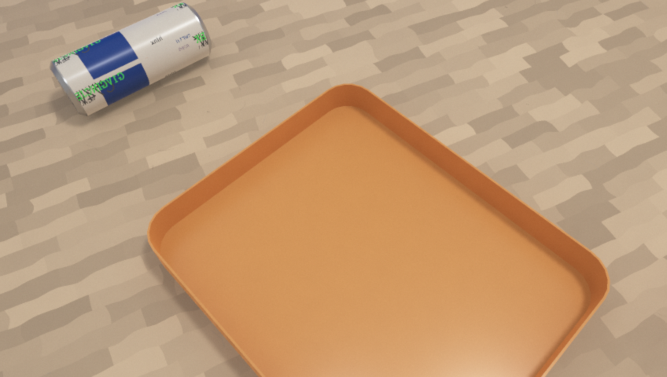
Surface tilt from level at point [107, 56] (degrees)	26°
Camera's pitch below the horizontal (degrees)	57°
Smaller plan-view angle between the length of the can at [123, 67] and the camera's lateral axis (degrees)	38°
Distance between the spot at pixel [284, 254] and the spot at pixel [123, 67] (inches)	8.6 inches
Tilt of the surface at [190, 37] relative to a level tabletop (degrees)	60°
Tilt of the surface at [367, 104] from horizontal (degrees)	90°
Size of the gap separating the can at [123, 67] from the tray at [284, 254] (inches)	4.8 inches
